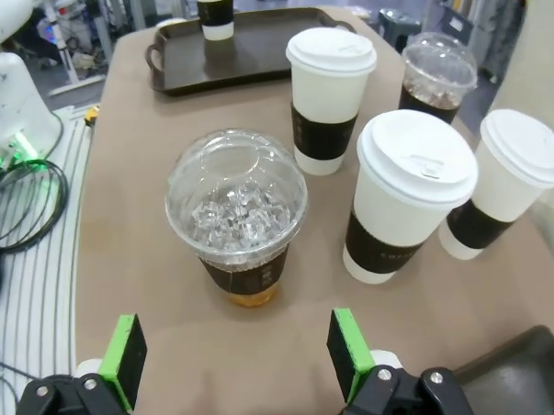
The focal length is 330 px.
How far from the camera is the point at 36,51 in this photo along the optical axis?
2155 mm

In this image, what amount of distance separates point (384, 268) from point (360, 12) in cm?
215.1

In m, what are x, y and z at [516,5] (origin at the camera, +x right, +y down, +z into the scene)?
(1.838, -1.567, 1.714)

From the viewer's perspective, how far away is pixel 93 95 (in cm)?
206.8

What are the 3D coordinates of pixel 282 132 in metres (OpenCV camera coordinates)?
(0.008, -0.105, 0.460)

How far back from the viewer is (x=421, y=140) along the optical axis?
8.28 inches

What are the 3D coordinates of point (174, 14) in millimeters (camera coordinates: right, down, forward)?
(-799, -1527, 2228)

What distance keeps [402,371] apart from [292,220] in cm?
11.7

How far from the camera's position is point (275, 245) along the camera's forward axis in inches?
7.41

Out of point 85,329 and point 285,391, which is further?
point 85,329

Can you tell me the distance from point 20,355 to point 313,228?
500 mm

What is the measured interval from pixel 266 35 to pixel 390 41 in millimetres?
1758

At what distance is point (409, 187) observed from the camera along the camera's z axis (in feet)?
0.64

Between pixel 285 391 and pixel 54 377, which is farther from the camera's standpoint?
pixel 54 377

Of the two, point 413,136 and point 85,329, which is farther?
point 85,329

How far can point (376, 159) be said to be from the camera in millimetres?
208

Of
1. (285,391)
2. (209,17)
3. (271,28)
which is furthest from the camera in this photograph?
(271,28)

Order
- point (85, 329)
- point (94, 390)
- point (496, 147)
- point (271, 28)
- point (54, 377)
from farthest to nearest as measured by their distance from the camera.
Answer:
point (271, 28) > point (54, 377) > point (85, 329) > point (496, 147) > point (94, 390)

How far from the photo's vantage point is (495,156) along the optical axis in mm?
230

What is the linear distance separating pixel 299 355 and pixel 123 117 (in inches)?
17.26

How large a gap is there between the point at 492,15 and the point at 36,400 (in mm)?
2968

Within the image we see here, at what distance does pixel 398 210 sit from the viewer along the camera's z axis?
21.2cm

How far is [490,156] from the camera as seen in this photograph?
23.7cm
